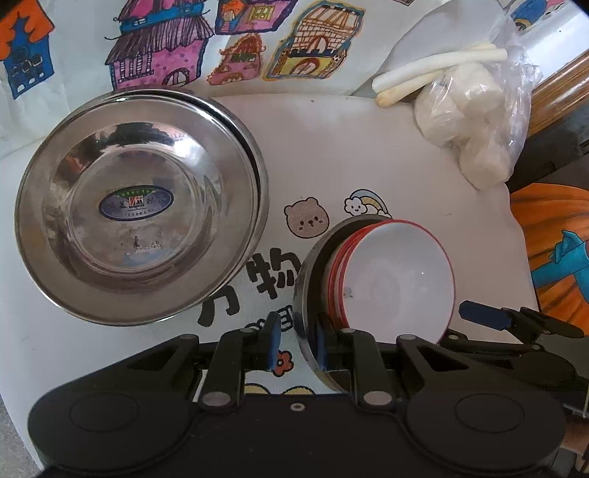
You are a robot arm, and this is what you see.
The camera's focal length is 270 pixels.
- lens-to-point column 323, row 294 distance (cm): 13.9
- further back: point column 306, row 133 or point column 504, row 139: point column 504, row 139
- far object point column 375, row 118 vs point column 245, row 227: point column 375, row 118
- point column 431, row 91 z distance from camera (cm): 30.0
